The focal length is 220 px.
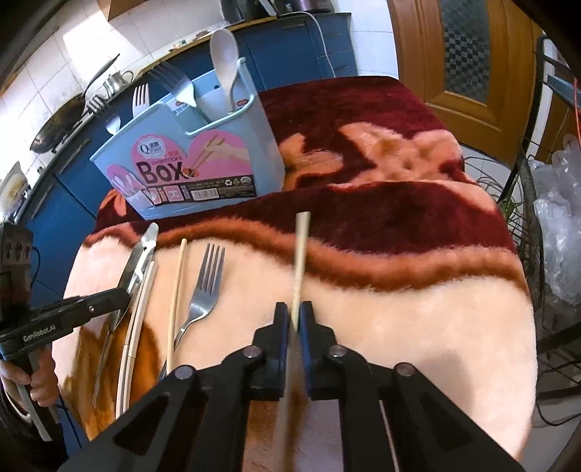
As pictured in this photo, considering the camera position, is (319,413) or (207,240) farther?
(207,240)

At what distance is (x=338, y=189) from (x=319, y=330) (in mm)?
108

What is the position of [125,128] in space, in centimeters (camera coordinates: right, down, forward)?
(-13.3, -9.9, 12.1)

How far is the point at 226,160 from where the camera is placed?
15.7 centimetres

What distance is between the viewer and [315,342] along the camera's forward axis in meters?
0.086

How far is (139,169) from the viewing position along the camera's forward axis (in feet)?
0.526

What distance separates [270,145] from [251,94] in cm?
5.0

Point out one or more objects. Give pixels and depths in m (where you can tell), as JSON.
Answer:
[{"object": "wooden door", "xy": [454, 73]}, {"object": "wooden chopstick", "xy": [300, 254], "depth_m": 0.141}, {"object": "wok", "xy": [55, 131]}, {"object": "metal fork", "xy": [207, 287], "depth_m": 0.147}, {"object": "blue kitchen counter", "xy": [291, 47]}, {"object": "spoon", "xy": [136, 261], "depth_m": 0.177}]

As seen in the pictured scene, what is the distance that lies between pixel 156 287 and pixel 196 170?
0.344ft

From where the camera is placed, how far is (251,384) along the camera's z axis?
6.6 cm

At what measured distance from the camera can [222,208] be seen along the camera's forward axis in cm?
19.2

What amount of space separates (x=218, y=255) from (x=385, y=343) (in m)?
0.127

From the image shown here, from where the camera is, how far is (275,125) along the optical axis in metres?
0.255

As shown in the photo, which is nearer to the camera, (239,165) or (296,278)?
(296,278)

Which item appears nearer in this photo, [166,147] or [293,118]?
[166,147]

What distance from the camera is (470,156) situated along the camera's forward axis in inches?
34.30

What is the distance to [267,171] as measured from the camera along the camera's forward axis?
0.176m

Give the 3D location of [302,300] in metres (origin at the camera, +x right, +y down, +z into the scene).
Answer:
(0.006, 0.028, 0.126)
